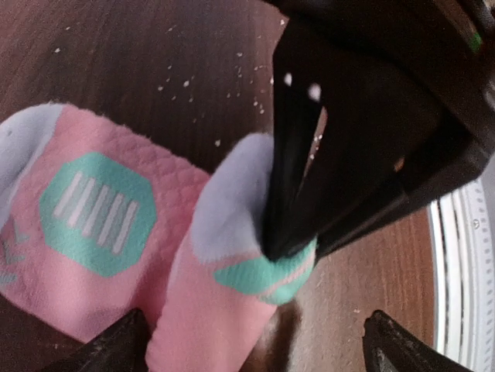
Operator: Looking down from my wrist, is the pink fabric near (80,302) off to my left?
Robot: yes
